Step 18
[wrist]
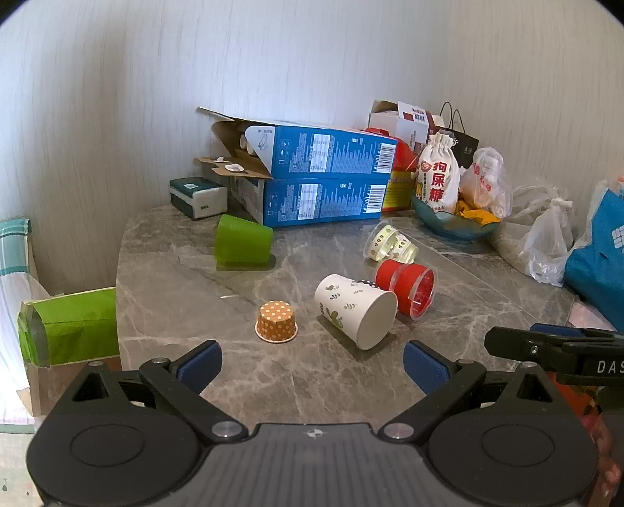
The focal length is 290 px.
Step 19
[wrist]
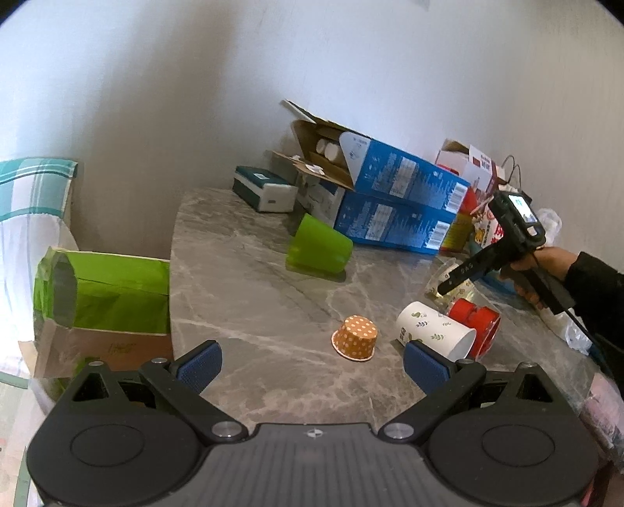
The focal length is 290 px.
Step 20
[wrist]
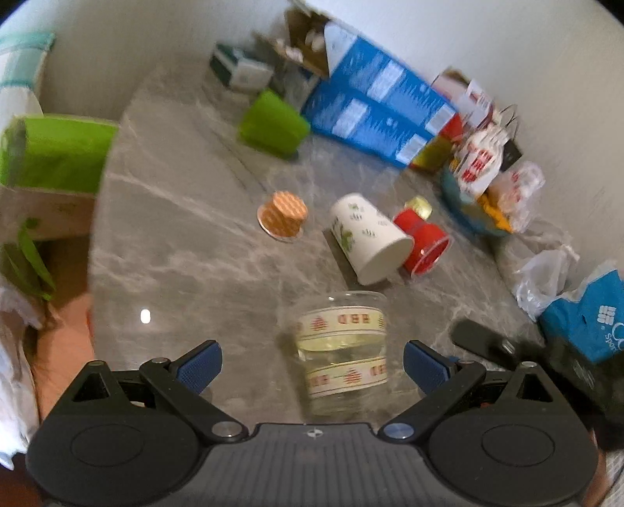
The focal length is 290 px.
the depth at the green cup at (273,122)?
340 millimeters
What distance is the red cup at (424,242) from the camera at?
325 millimeters
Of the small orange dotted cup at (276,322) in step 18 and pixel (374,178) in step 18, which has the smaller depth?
the small orange dotted cup at (276,322) in step 18
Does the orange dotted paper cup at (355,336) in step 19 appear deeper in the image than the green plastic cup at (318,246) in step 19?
no
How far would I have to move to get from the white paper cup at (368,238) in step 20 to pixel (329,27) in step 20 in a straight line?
355 millimeters
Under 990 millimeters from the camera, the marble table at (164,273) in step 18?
yes
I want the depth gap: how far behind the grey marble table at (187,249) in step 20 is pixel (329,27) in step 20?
101 millimeters
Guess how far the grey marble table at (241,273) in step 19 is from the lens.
375 millimeters
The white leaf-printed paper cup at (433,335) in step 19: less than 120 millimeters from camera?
no
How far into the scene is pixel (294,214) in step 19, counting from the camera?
628 millimeters
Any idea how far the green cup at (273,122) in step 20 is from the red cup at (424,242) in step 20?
242 millimeters
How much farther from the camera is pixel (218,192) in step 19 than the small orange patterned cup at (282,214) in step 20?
357 millimeters
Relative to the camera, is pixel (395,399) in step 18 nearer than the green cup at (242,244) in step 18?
yes
